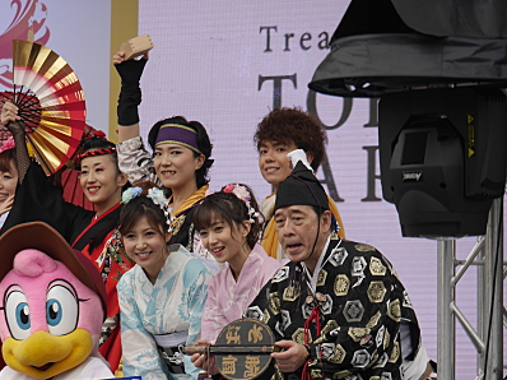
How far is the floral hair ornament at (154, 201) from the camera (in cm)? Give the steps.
Endpoints: (119, 218), (171, 218)
Real span ≈ 16.5 cm
Span in pixels = 171 − 119 = 52 px
Focal length ≈ 5510 px
Depth = focal length × real span / span in pixels = 5510 × 16.5 / 52 = 1748.4 cm
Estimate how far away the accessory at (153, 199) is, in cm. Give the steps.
Endpoints: (119, 218), (171, 218)
Real span ≈ 16.5 cm
Span in pixels = 171 − 119 = 52 px
Depth = focal length × real span / span in pixels = 5510 × 16.5 / 52 = 1748.4 cm
